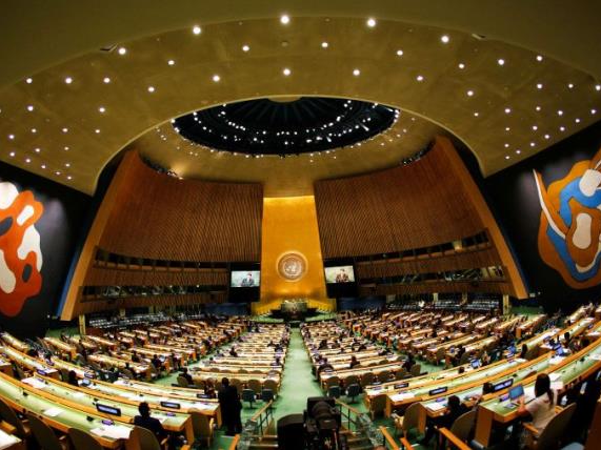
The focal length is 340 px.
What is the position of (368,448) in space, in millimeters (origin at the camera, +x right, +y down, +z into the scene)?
(896, 2927, 4472)

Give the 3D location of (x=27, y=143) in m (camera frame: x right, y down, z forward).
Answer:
(-11.53, -3.45, 14.52)

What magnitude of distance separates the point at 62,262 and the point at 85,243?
1.49 meters

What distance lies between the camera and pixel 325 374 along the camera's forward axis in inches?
372

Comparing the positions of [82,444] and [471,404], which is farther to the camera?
[471,404]

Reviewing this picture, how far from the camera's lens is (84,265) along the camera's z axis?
1898 centimetres

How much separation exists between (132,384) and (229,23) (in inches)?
399

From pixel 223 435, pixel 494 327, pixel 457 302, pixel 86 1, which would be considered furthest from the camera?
pixel 457 302

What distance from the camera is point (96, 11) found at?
3201mm

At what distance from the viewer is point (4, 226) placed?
1528cm

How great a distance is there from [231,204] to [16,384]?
22.8 m

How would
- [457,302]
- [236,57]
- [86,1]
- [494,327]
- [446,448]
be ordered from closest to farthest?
[86,1], [446,448], [236,57], [494,327], [457,302]

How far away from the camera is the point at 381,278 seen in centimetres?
2845

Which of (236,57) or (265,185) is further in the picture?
(265,185)

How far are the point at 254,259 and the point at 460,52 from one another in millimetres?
22500

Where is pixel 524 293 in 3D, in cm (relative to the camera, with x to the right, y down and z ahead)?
(1214, 373, 1846)

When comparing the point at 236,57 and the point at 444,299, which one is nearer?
the point at 236,57

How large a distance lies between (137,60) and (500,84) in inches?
513

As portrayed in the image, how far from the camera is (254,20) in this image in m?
9.90

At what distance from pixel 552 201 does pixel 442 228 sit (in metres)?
7.94

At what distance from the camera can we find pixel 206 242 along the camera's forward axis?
93.6 feet

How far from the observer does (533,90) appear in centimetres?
1300

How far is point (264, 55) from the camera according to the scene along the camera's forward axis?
38.8 feet
